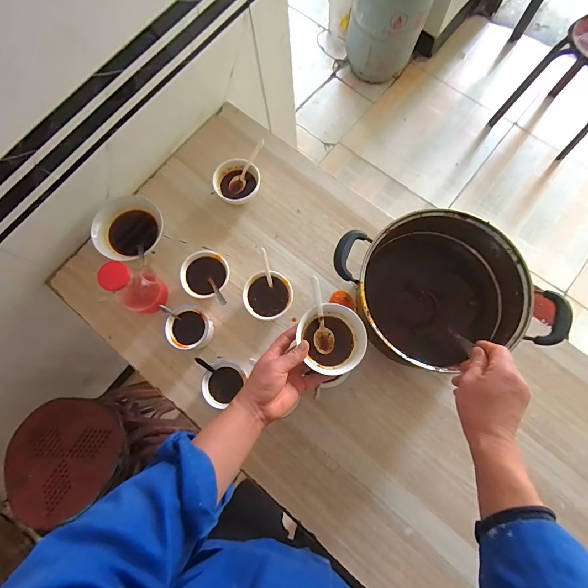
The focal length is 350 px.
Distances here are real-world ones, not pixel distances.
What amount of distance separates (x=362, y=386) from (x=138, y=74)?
0.70 metres

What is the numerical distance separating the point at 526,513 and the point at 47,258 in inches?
35.18

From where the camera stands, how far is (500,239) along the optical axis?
0.59 metres

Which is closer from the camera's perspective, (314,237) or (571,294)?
(314,237)

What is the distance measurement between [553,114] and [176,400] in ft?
6.61

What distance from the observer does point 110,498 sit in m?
0.38

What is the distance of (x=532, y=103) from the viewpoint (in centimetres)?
164.6

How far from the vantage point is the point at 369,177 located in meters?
1.58

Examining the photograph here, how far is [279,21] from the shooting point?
811 millimetres

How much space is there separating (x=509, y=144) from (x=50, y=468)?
207.1cm

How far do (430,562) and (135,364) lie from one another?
65.8 cm

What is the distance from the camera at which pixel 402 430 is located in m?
0.67

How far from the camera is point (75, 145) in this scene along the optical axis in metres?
0.61

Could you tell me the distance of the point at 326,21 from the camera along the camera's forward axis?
5.877 ft

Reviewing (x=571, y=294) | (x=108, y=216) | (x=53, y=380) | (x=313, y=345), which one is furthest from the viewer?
(x=571, y=294)

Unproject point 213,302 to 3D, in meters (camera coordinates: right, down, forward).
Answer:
(-0.172, 0.017, 0.736)

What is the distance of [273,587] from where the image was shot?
0.32 m

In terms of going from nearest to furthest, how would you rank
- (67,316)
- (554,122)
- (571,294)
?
1. (67,316)
2. (571,294)
3. (554,122)

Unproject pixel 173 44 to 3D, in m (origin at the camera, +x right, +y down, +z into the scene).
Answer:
(-0.215, -0.447, 0.620)

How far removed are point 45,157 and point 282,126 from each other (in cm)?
71.1

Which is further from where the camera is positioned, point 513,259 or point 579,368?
point 579,368

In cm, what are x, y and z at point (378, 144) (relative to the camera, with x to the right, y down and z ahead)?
(40.0, -70.9, 164.0)

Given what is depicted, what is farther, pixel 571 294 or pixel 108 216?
pixel 571 294
